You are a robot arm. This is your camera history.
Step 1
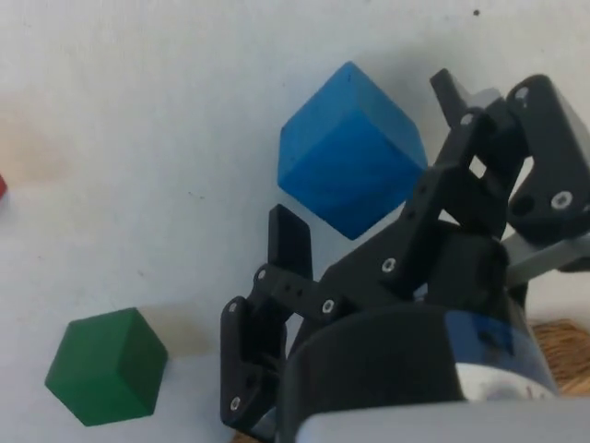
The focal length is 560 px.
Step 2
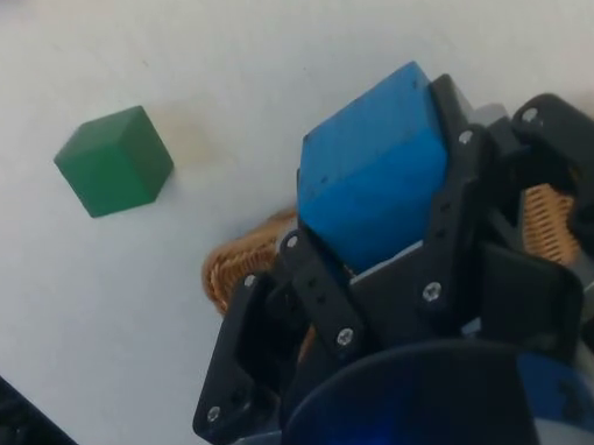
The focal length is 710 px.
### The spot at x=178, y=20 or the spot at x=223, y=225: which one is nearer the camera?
spot at x=178, y=20

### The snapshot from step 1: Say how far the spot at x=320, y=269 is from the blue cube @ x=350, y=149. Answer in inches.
4.9

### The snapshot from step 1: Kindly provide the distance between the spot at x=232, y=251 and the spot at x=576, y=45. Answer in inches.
8.1

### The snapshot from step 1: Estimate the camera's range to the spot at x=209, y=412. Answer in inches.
17.3

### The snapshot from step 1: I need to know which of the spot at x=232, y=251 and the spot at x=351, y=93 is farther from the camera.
spot at x=232, y=251

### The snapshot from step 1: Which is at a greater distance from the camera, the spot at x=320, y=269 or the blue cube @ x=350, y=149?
spot at x=320, y=269

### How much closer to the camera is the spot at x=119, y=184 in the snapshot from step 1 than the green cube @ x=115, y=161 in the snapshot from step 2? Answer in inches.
5.7

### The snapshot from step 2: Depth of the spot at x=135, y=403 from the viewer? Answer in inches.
26.4

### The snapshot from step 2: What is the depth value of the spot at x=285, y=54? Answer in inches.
17.6

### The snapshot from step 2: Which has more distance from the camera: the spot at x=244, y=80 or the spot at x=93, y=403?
spot at x=93, y=403

